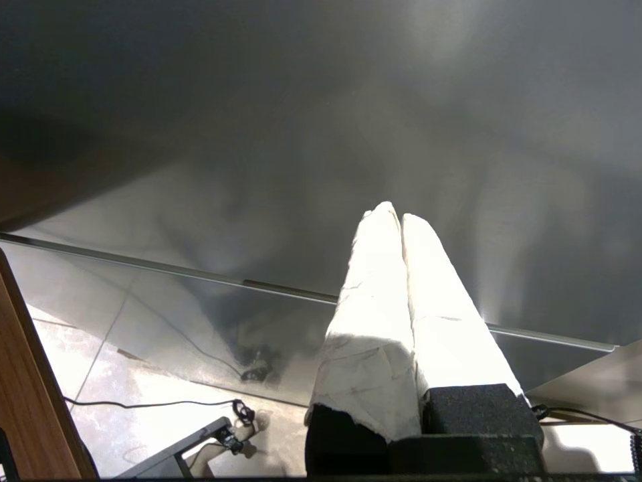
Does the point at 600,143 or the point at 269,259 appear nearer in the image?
the point at 600,143

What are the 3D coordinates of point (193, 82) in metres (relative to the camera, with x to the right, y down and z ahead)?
(-0.055, -0.069, 0.194)

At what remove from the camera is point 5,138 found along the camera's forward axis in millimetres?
270

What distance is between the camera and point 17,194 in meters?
0.330

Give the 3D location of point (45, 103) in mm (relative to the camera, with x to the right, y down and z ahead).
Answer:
(-140, -70, 233)

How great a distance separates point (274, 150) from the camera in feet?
0.719

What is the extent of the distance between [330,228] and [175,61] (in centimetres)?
12.6

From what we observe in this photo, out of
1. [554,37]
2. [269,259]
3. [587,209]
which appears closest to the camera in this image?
[554,37]

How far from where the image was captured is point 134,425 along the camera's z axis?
3.700 feet

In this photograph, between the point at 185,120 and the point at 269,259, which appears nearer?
the point at 185,120

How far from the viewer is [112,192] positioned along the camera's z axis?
29.6 cm

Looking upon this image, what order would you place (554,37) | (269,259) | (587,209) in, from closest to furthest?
(554,37) < (587,209) < (269,259)

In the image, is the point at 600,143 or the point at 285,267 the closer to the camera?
the point at 600,143

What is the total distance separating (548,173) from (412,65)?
81 mm

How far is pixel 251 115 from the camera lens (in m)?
0.202

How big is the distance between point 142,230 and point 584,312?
0.324 meters

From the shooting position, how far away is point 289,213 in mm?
266

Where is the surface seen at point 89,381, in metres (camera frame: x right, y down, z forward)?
(-0.595, 0.365, 1.163)

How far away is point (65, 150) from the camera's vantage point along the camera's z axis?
0.266 meters

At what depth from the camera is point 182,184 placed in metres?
0.267

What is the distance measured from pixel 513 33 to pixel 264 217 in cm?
17.8

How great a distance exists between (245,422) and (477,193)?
973 mm
